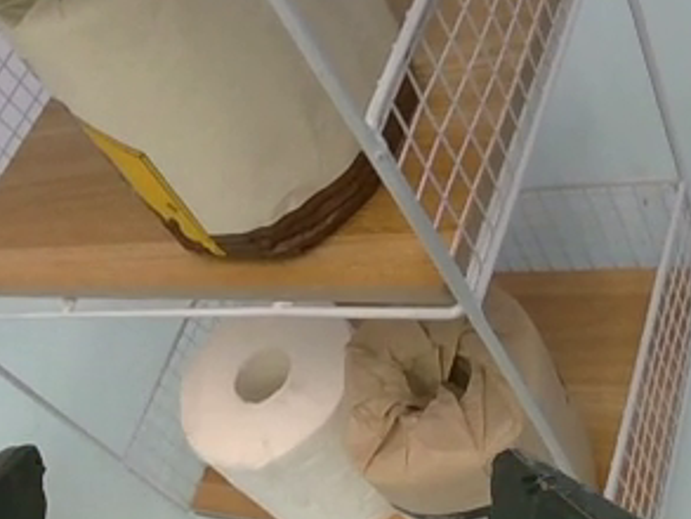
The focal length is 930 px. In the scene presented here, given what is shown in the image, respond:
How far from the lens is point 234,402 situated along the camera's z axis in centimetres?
49.0

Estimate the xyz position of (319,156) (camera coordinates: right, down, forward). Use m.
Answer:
(-0.009, -0.032, 0.304)

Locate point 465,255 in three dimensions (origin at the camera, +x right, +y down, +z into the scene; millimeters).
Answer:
(36, 0, 289)

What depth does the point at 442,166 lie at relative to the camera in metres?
0.31

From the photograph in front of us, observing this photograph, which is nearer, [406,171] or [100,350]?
[406,171]

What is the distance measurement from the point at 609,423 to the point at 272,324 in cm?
18.9

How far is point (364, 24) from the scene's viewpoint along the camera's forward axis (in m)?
0.30

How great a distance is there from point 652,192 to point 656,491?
203 millimetres

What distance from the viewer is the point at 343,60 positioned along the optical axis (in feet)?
0.97

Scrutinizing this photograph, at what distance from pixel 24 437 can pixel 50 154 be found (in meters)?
0.36

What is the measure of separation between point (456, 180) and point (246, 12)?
8.7 centimetres

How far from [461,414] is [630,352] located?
151mm

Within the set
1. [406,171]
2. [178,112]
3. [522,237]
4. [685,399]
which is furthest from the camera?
[522,237]

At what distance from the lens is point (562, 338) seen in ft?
1.79

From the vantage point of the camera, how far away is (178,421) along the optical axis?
2.188 ft

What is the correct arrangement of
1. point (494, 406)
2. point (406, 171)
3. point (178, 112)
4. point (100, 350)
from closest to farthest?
point (178, 112) → point (406, 171) → point (494, 406) → point (100, 350)

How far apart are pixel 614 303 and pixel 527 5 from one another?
0.24m

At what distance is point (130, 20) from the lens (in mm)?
263

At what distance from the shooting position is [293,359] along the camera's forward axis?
1.606ft

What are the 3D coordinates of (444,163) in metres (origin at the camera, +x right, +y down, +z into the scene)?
(0.032, -0.031, 0.314)

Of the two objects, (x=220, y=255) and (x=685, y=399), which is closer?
(x=220, y=255)

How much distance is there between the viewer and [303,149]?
300 mm

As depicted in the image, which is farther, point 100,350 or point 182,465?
point 100,350
